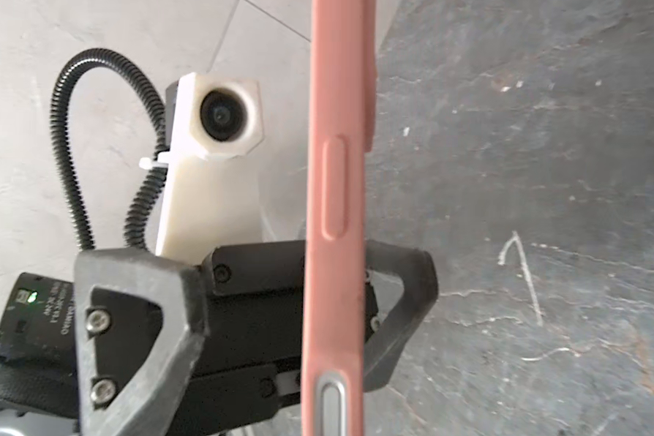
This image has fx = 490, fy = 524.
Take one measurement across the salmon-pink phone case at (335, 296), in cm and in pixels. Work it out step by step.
Actual span ≈ 1.0 cm
Opposite edges: (304, 296), (363, 297)
Span in the image = √((363 − 304)² + (297 − 296)²) = 59 px
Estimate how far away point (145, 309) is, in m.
0.169
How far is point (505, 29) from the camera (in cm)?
44.3
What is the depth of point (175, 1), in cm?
61.8
